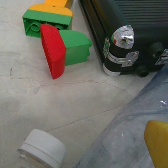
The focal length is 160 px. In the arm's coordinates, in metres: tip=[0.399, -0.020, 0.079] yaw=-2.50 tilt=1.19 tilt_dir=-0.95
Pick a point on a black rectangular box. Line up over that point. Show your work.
Black rectangular box: pixel (138, 10)
Spot straight below the gripper: (61, 141)
Gap right in the picture ≈ 0.078 m
Gap up in the picture ≈ 0.118 m
Picture right, in the arm's axes = (cos(yaw), sin(yaw)) = (cos(-2.50), sin(-2.50)) = (-0.801, -0.598)
Picture up, in the arm's axes = (-sin(yaw), cos(yaw)) = (0.598, -0.801)
Move = gap right · picture right + gap up · picture up = 0.078 · (-0.801, -0.598) + 0.118 · (0.598, -0.801) = (0.008, -0.141) m
Goal = tip + move = (0.399, -0.020) + (0.008, -0.141) = (0.407, -0.161) m
Distance to move = √(0.008² + (-0.141)²) = 0.141 m
Lined up before moving (within 0.02 m)? 0.141 ≥ 0.02, so no
